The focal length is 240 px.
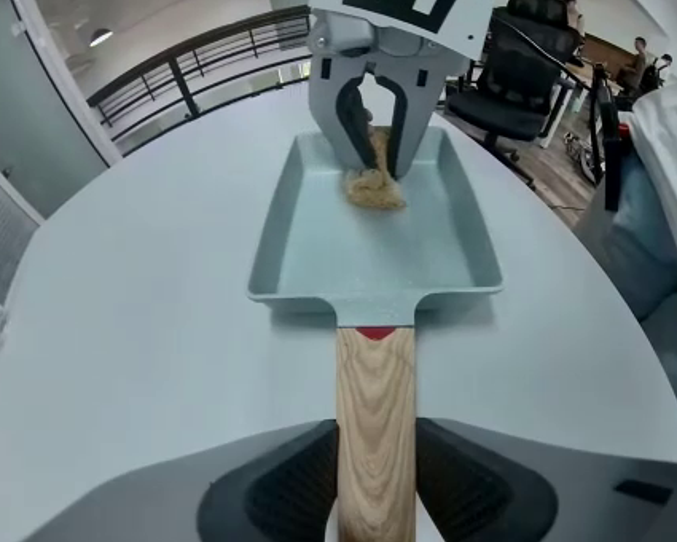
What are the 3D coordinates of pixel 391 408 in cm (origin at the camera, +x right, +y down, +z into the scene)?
(2.2, 6.0, 9.3)

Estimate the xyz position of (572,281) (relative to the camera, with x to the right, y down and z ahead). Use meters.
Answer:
(0.191, 0.003, 0.143)

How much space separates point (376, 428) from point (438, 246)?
0.14 m

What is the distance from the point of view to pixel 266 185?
258mm

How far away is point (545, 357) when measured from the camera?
116 mm

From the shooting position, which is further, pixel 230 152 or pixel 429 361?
pixel 230 152

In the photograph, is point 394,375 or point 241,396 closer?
point 394,375

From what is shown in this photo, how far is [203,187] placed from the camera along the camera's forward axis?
0.28m

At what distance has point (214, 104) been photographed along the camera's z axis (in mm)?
1919

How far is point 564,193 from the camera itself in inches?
44.22

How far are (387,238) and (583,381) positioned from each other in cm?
18.2

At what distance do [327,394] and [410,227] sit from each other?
0.476 feet

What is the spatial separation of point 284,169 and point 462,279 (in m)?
0.18

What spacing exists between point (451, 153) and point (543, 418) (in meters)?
0.23

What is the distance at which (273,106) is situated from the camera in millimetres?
398

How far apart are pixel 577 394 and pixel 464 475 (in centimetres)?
12.7

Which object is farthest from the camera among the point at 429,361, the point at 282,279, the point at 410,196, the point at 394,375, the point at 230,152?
the point at 230,152

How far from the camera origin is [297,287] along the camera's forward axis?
0.576 feet

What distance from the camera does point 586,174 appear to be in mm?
1194

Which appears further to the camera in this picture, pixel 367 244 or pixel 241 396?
pixel 367 244

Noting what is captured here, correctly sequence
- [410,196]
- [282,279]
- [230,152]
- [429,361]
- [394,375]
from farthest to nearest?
1. [230,152]
2. [410,196]
3. [282,279]
4. [429,361]
5. [394,375]

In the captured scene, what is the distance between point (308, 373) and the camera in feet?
0.46

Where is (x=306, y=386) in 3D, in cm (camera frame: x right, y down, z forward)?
(-2.1, 7.0, 13.6)
